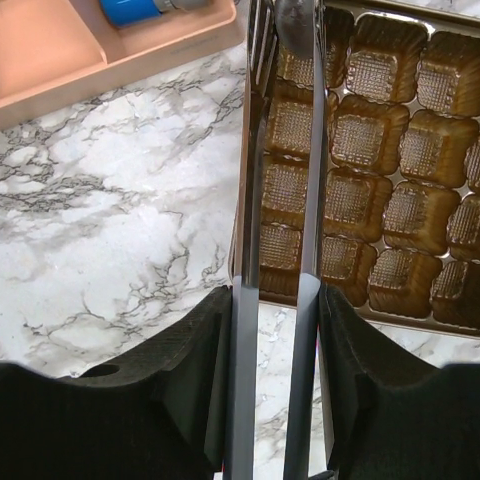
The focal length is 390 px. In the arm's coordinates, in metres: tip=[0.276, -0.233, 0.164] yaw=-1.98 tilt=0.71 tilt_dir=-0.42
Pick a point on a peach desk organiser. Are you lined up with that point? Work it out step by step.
Peach desk organiser: pixel (45, 55)
Spot straight below the gripper: (283, 238)
Error right in the picture ≈ -0.151 m
Error up in the picture ≈ 0.122 m
Picture right, in the arm's axes = (cos(yaw), sin(yaw)) = (cos(-1.98), sin(-1.98)) = (-0.398, -0.917)
Picture up, in the arm's axes = (-sin(yaw), cos(yaw)) = (0.917, -0.398)
Move = error right × picture right + error up × picture up = -0.151 × (-0.398, -0.917) + 0.122 × (0.917, -0.398) = (0.172, 0.090) m
Goal = tip + move = (0.276, -0.233) + (0.172, 0.090) = (0.448, -0.143) m
Length of the move = √(0.172² + 0.090²) = 0.194 m
Lined up (within 0.02 m)? 0.194 ≥ 0.02, so no
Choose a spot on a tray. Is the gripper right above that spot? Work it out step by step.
Tray: pixel (418, 265)
Spot straight below the gripper: (283, 238)
Error right in the picture ≈ 0.098 m
Error up in the picture ≈ -0.018 m
Picture right, in the arm's axes = (cos(yaw), sin(yaw)) = (cos(-1.98), sin(-1.98)) = (-0.398, -0.917)
Picture up, in the arm's axes = (-sin(yaw), cos(yaw)) = (0.917, -0.398)
Move = error right × picture right + error up × picture up = 0.098 × (-0.398, -0.917) + (-0.018) × (0.917, -0.398) = (-0.056, -0.083) m
Goal = tip + move = (0.276, -0.233) + (-0.056, -0.083) = (0.220, -0.316) m
Length of the move = √((-0.056)² + (-0.083)²) = 0.100 m
Lined up (within 0.02 m)? 0.100 ≥ 0.02, so no
